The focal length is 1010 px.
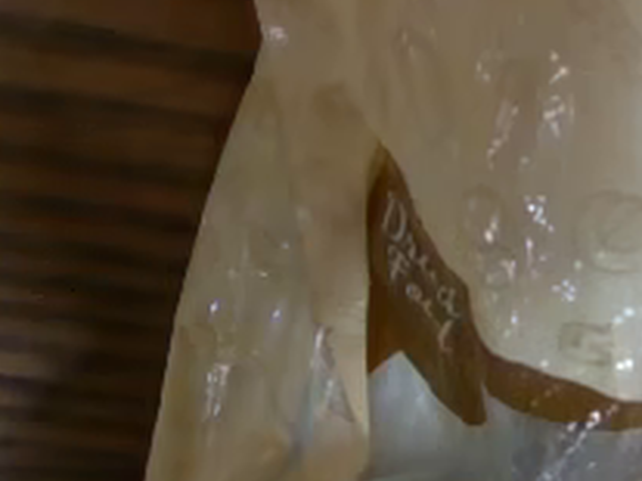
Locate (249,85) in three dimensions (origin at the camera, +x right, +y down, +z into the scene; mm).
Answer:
(-6, -14, 96)

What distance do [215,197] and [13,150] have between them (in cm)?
1.8

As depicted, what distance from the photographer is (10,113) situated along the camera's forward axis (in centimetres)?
9.9

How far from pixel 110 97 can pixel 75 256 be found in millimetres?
16

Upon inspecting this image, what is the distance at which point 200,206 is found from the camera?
101mm

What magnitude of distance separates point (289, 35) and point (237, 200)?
0.017 meters

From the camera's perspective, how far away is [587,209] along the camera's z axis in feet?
0.300

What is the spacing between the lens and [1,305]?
106 mm

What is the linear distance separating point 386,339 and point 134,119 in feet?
0.101

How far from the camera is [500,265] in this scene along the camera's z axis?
0.094 metres

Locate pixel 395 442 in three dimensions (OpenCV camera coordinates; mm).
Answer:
(7, 20, 98)

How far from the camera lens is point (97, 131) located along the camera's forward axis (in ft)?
0.325

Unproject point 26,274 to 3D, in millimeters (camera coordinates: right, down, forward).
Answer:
(-28, 3, 105)

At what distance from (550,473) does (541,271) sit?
0.021 meters

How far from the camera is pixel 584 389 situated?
0.097m

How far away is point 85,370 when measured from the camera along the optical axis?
0.108 meters

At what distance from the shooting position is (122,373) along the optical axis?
108 millimetres
